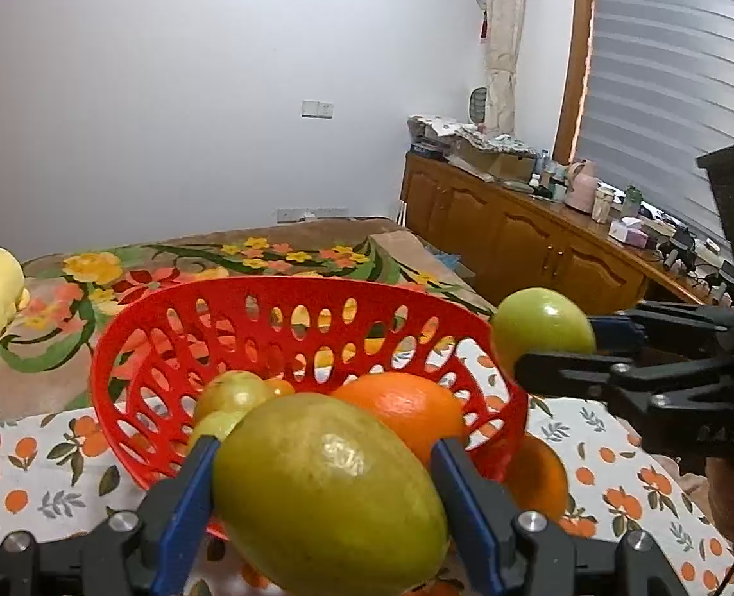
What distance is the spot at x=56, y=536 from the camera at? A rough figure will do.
16cm.
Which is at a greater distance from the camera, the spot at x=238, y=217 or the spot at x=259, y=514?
The spot at x=238, y=217.
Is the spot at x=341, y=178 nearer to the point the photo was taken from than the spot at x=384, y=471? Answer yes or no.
No.
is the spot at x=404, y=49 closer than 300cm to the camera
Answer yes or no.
Yes.
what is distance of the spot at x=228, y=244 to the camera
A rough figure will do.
125cm.
